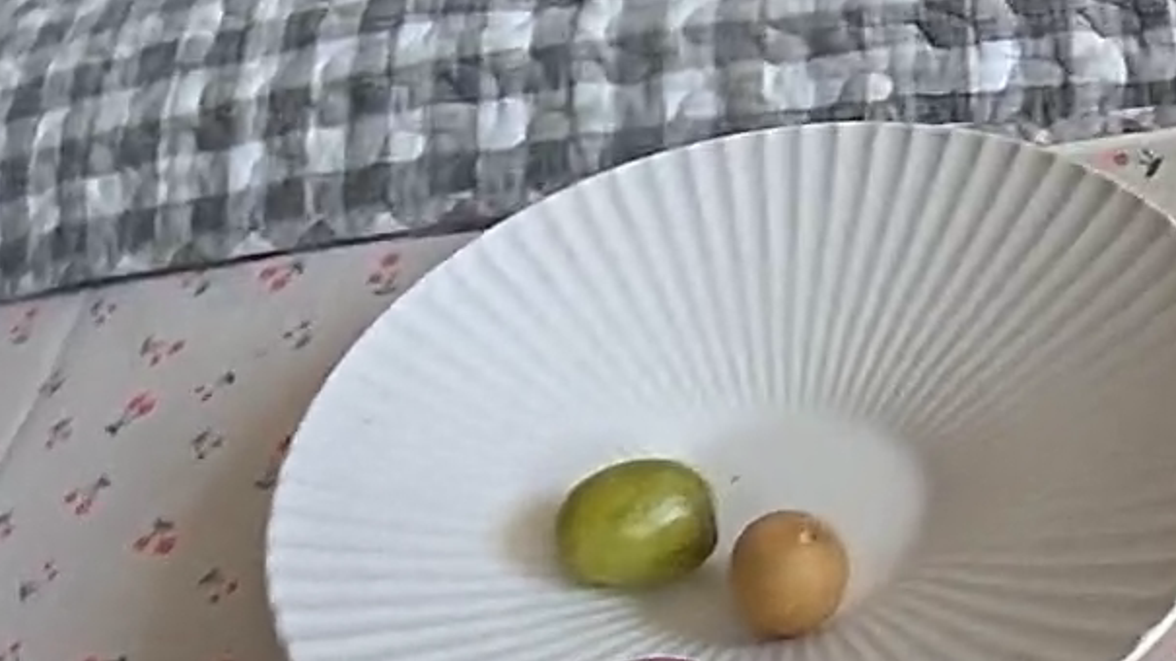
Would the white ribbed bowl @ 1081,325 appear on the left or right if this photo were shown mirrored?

left

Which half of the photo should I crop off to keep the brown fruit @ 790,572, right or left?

left

